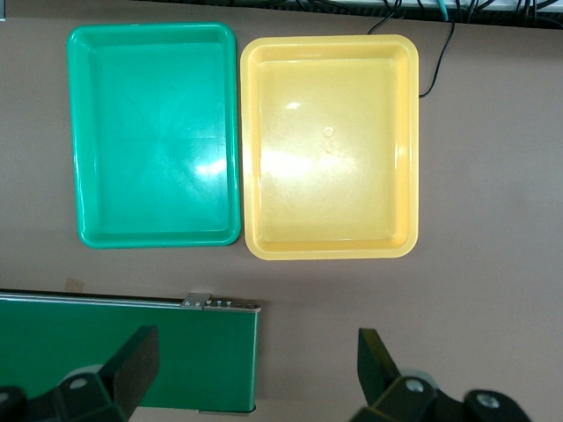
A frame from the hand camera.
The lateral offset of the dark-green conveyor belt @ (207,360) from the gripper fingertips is 9.7 cm left.
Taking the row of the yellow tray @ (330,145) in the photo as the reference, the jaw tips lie below it.
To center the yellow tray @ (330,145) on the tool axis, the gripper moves 8.8 cm right and 12.1 cm up.
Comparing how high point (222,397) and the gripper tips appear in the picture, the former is lower.
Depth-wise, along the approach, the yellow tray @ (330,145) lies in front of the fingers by 38.9 cm.
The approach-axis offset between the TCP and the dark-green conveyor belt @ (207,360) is 30.7 cm.
